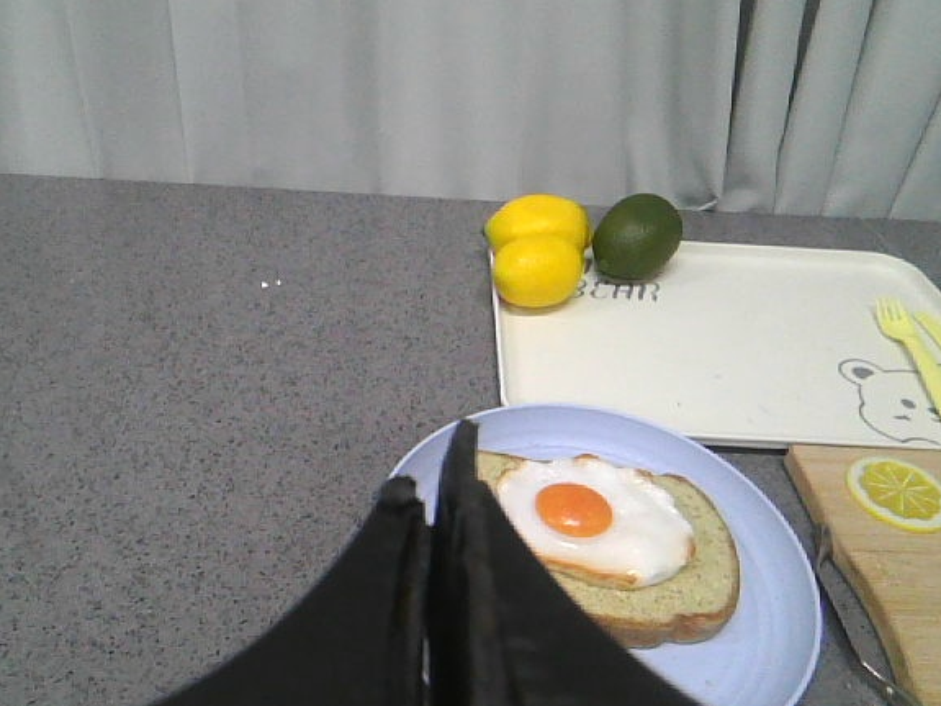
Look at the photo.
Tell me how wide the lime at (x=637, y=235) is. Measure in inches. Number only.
2.8
